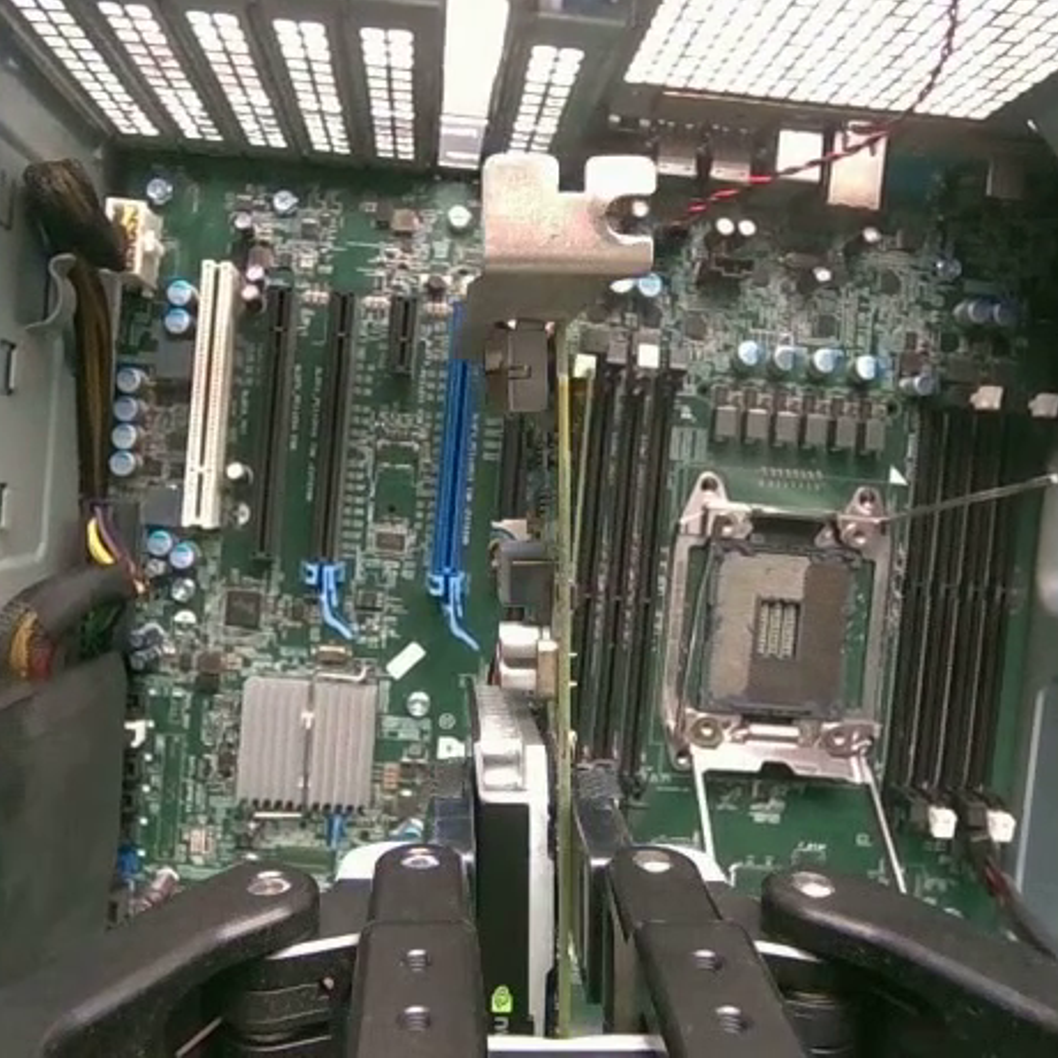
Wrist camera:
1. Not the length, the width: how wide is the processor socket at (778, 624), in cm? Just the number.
7.5
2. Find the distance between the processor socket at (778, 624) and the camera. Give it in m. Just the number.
0.312
